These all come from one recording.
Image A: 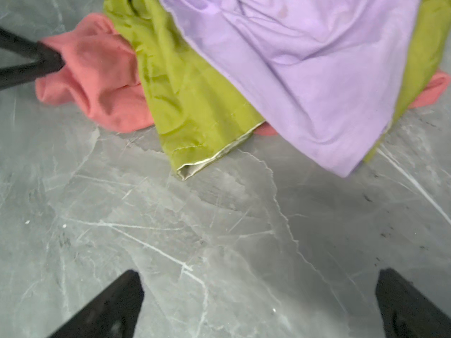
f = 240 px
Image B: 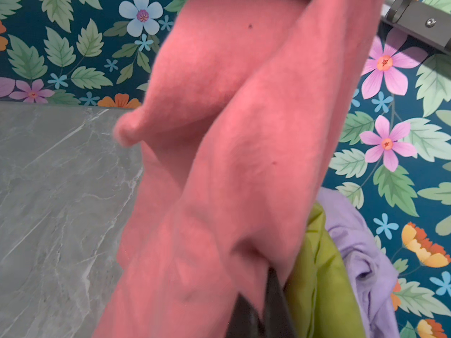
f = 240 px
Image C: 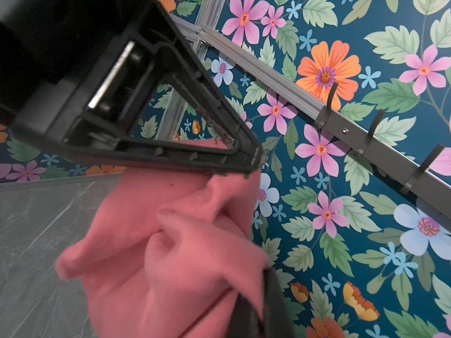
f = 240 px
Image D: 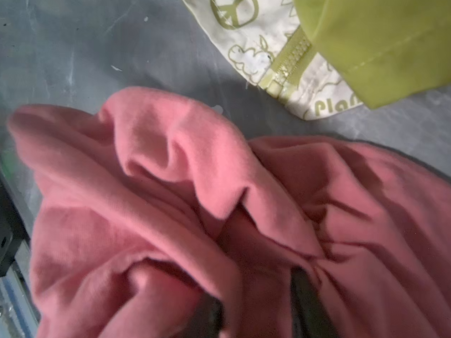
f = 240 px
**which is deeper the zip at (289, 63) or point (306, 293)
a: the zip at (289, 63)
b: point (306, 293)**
a: the zip at (289, 63)

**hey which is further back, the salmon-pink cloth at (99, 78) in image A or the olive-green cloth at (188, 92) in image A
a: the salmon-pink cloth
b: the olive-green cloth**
a: the salmon-pink cloth

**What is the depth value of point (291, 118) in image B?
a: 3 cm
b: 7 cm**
b: 7 cm

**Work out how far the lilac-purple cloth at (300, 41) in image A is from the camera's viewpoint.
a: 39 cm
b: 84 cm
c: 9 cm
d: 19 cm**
d: 19 cm

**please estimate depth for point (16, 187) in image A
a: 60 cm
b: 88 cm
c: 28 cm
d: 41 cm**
c: 28 cm

